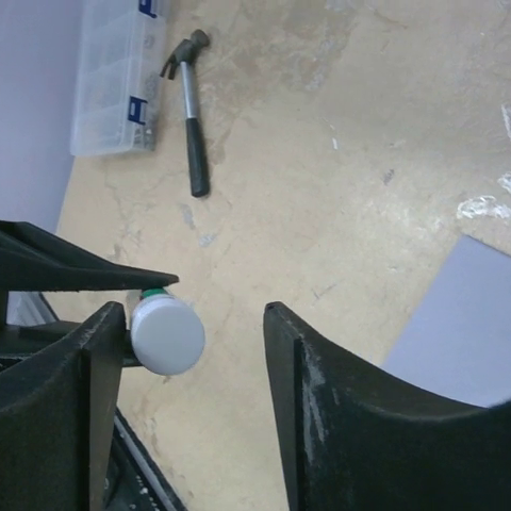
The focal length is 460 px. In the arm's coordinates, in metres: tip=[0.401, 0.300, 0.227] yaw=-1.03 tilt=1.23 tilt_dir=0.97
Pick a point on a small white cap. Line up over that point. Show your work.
Small white cap: pixel (166, 327)
Going straight down, the gripper lands at: (451, 351)
Error right in the picture: about 0.014 m, ignoring height (the point only appears left of the landing spot because of the viewpoint)
Error up in the picture: about 0.003 m
Picture right, in the arm's axes = (cos(yaw), sin(yaw)) = (cos(-1.03), sin(-1.03)) = (0.515, -0.857)
Picture up, in the arm's axes = (-sin(yaw), cos(yaw)) = (0.857, 0.515)
Move = error right * picture right + error up * picture up = 0.014 * (0.515, -0.857) + 0.003 * (0.857, 0.515) = (0.010, -0.010) m
Goal = tip + move = (0.401, 0.300) + (0.010, -0.010) = (0.411, 0.290) m
Distance to move = sqrt(0.010^2 + (-0.010)^2) = 0.014 m
Lined up to begin with (within 0.02 m)? 0.014 < 0.02, so yes
